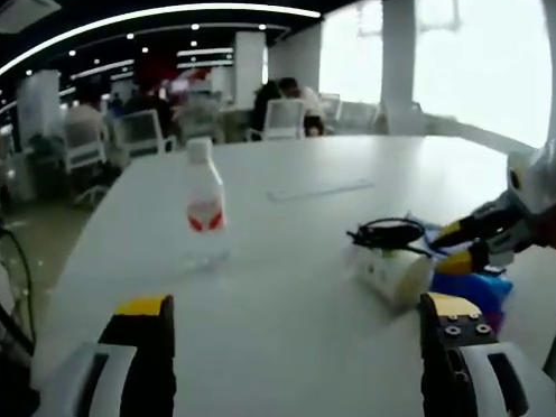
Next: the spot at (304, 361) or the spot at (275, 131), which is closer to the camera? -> That would be the spot at (304, 361).
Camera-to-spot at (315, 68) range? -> 411.0 centimetres or so.
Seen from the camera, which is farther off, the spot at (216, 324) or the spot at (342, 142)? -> The spot at (342, 142), by depth.
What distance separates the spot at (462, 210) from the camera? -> It's 45.3 centimetres away.
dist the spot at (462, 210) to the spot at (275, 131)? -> About 197.3 centimetres, straight-line.
